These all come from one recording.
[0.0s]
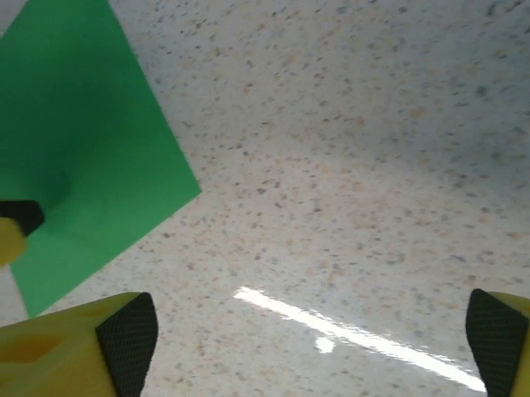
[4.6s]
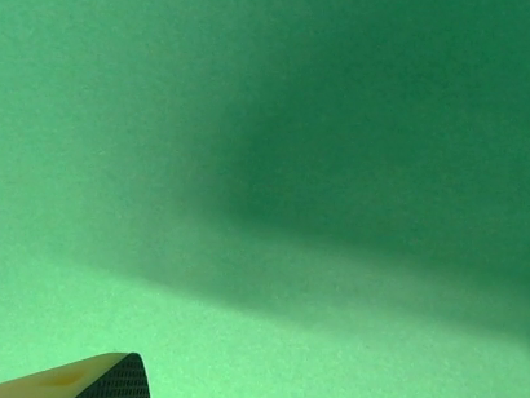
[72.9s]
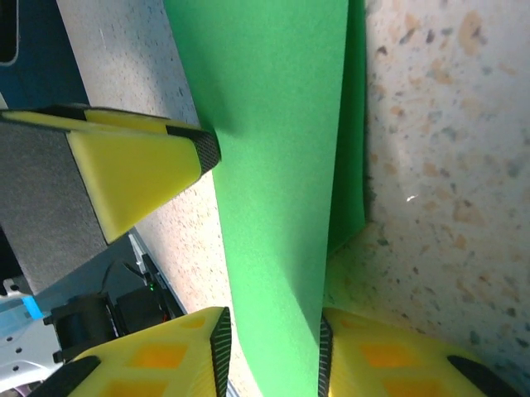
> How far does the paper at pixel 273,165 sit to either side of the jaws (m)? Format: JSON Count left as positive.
{"left_m": -0.001}
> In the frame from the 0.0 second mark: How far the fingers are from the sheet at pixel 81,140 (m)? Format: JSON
{"estimate_m": 0.224}
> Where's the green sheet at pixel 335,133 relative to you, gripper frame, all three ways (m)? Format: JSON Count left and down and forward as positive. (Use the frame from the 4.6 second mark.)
{"left_m": 0.002, "down_m": -0.039, "forward_m": 0.024}
